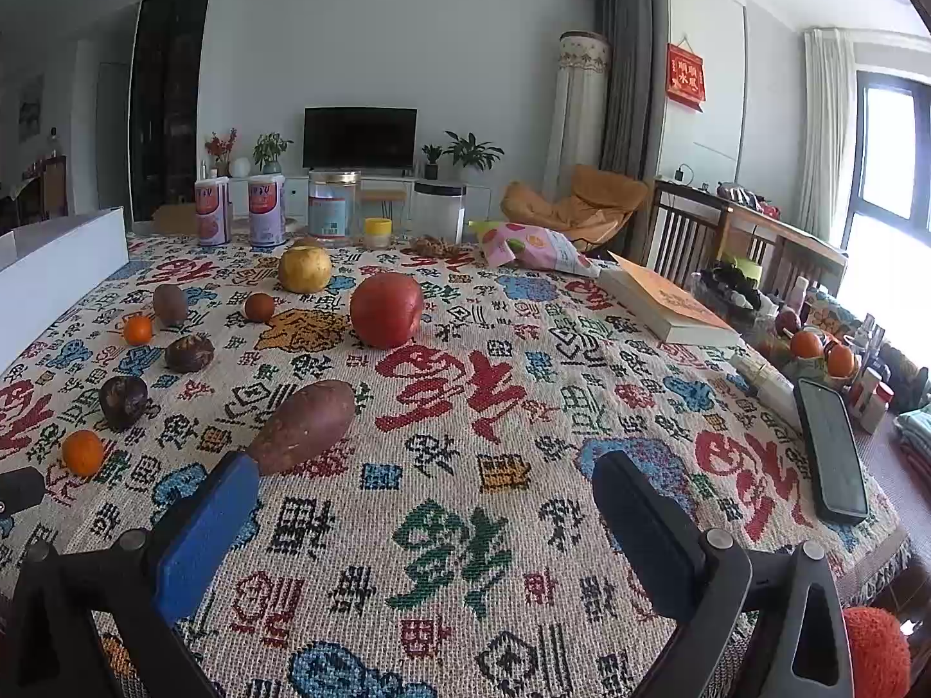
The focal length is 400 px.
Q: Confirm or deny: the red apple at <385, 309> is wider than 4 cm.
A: yes
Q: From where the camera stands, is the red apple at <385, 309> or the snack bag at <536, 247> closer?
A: red apple
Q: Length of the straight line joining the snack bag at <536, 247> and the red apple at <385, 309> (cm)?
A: 35.1
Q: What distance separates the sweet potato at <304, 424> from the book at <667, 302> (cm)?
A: 46.1
